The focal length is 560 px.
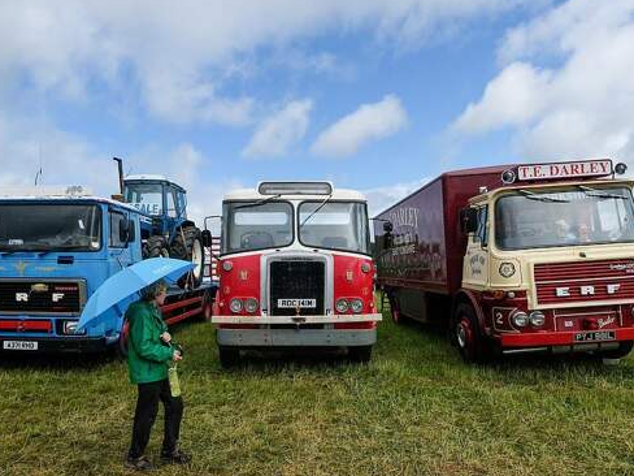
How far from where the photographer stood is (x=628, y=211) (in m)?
7.75

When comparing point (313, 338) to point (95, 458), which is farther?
point (313, 338)

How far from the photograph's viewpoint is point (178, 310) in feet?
37.7

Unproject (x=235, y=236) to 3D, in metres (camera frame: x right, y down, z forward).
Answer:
(-1.22, -0.03, 8.29)

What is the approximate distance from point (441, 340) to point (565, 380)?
12.6 feet

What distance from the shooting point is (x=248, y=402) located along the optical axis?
6.38 m

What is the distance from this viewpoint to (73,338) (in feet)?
25.3

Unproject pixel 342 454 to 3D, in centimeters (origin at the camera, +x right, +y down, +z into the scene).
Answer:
(22, 186, 478)

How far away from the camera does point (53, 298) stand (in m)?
7.86

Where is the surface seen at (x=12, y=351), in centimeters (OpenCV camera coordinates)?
(-444, 166, 798)

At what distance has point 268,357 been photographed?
9.08 meters

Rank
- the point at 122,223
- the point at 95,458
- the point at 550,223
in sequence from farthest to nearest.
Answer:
the point at 122,223, the point at 550,223, the point at 95,458

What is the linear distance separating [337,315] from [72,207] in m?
4.22

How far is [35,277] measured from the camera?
25.8 feet

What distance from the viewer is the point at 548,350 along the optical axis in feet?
25.1

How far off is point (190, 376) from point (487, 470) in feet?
14.8

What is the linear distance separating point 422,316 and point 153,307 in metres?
7.64

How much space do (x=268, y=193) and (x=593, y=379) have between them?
16.8 ft

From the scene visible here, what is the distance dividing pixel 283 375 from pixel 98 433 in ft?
9.53

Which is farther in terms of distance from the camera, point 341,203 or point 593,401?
point 341,203

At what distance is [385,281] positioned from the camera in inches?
603

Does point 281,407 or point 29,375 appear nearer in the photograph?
point 281,407

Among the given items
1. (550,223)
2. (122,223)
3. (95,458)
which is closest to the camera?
(95,458)
